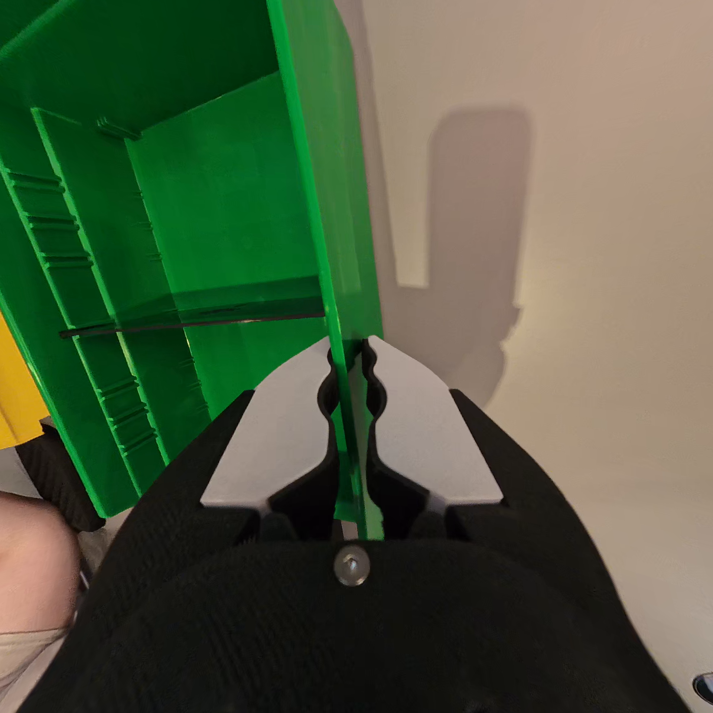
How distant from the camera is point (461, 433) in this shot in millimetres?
80

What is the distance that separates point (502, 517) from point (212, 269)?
240mm

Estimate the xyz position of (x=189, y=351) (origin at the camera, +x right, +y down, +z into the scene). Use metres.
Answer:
(-0.147, -0.005, 0.264)

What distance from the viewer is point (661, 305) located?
0.148 meters

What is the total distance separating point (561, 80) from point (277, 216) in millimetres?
162

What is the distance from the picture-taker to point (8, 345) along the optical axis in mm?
354

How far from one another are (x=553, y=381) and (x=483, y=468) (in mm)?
137

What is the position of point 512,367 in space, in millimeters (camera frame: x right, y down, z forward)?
(95, 7, 182)

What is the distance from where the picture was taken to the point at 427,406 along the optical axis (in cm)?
8.9

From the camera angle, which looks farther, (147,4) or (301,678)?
(147,4)

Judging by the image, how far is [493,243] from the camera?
165 mm

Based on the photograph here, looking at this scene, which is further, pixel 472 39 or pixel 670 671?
pixel 670 671

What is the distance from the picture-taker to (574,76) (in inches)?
5.26

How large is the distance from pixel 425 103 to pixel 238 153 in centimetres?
11.8

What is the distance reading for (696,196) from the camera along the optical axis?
132 mm

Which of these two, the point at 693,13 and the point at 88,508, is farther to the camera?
the point at 88,508

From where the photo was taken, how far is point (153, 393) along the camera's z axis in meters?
0.240

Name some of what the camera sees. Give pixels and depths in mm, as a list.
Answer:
- green bin (308, 193): 98 mm
